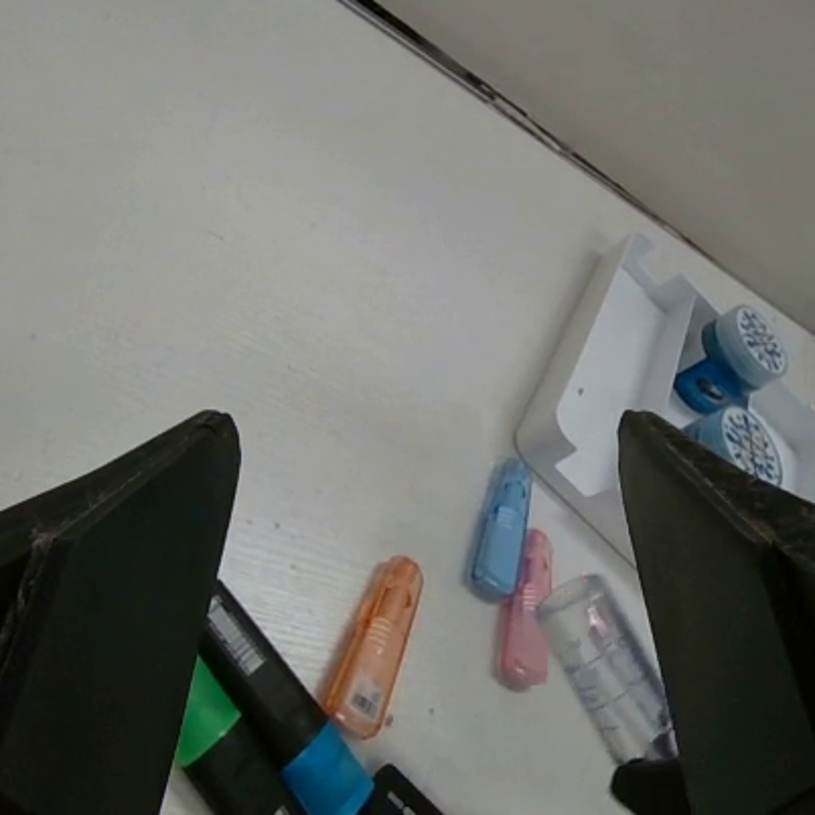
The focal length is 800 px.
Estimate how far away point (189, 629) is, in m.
0.12
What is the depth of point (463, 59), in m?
0.69
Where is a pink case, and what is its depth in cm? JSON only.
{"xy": [524, 651], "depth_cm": 39.7}
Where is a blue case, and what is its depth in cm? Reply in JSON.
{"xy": [497, 562], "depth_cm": 41.3}
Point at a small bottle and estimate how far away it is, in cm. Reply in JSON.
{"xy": [357, 694], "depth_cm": 32.8}
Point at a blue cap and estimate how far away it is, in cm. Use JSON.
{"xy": [325, 775], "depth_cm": 30.3}
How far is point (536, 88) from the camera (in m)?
0.71
